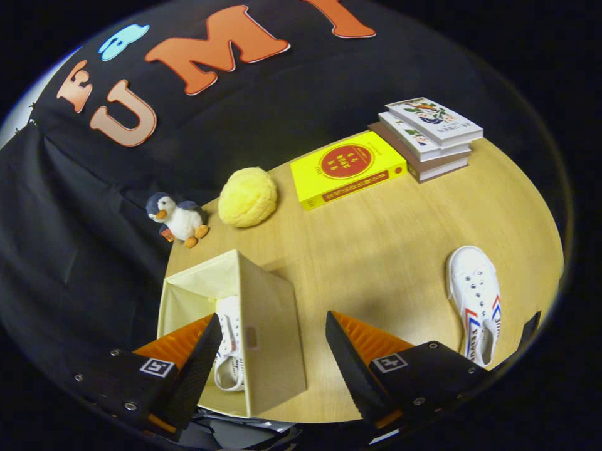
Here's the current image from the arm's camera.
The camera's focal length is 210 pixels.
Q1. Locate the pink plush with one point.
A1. This image doesn't seem to have a pink plush in it.

Q2. Point to the yellow book, then give the depth in centimetres.
A2. <348, 168>, 45 cm

Q3. Find a small penguin plush. Give the pixel, then the depth in centimetres.
A3. <177, 217>, 55 cm

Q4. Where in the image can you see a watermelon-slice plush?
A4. I don't see any watermelon-slice plush in this image.

Q5. Point to the cream fabric storage box.
A5. <270, 326>

